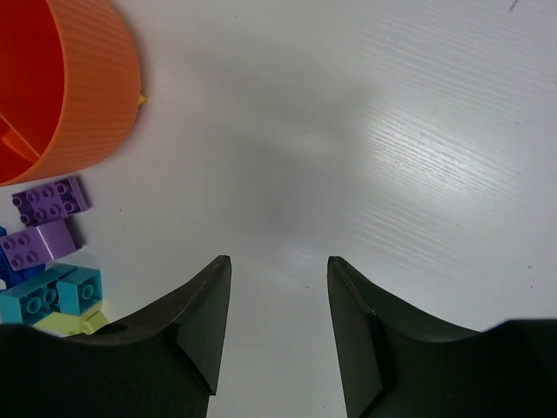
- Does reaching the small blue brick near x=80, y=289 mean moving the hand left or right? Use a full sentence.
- Horizontally, the small blue brick near x=80, y=289 is offset from the gripper to the left.
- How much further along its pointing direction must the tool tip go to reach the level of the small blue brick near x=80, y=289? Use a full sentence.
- Along where the gripper points, the separation between its tips and the small blue brick near x=80, y=289 is 6.8 cm.
